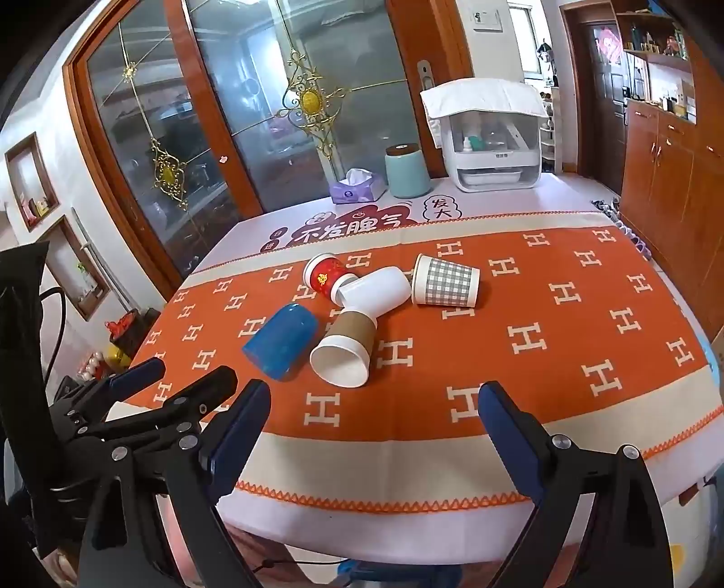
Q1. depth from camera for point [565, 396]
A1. Roughly 25.2 cm

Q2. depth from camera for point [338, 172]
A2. Roughly 85.3 cm

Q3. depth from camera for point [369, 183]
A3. Roughly 71.2 cm

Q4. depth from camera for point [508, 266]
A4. Roughly 42.5 cm

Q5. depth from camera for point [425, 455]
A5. Roughly 25.7 cm

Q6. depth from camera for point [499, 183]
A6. Roughly 62.6 cm

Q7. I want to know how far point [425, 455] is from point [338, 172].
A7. Roughly 87.8 cm

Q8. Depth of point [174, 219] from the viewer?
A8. Roughly 102.3 cm

